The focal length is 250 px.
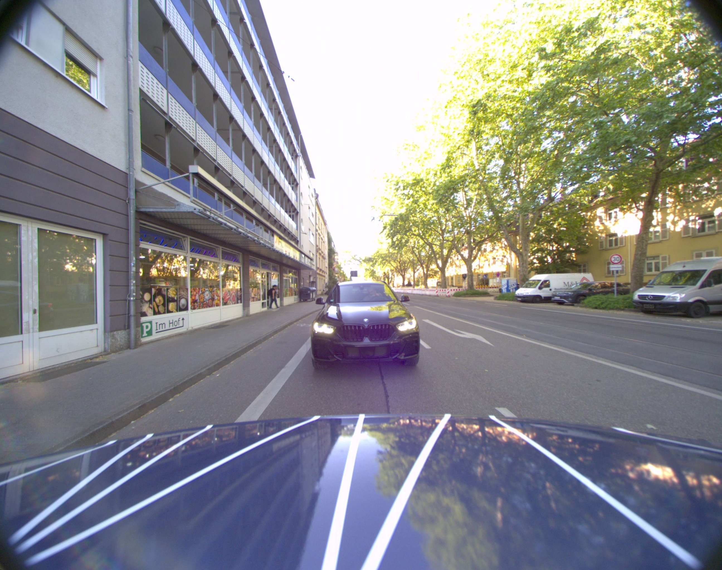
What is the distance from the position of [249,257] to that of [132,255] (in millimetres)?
6761

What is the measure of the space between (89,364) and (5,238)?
247 cm

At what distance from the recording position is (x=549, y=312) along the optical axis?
13.8 metres

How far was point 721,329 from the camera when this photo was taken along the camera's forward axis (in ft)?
29.0

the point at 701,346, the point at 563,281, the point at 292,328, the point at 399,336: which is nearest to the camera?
the point at 399,336

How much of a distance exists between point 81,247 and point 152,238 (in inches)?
103

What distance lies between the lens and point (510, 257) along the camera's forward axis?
43849 millimetres

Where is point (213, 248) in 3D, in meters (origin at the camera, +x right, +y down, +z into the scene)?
(-5.52, -1.46, 9.40)

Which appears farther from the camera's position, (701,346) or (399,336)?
(701,346)

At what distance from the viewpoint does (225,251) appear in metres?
10.3

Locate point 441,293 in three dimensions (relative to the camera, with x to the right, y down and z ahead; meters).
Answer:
(13.04, 0.92, 41.63)

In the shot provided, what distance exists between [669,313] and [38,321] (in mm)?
20068

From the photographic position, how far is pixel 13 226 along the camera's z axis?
12.5ft

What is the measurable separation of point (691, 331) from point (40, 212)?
16480 millimetres

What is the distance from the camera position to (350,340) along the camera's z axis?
4328 millimetres

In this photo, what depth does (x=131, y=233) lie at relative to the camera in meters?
5.72

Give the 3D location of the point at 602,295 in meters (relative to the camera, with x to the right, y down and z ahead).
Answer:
(14.82, 0.48, 15.66)

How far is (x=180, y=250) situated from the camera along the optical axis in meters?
8.83

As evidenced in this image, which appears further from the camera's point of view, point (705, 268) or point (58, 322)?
point (705, 268)

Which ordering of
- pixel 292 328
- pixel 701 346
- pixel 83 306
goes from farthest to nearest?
pixel 292 328 → pixel 701 346 → pixel 83 306

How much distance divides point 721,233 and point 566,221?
413 inches

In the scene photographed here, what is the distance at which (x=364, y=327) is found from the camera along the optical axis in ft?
13.3

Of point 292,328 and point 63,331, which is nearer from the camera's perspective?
point 63,331
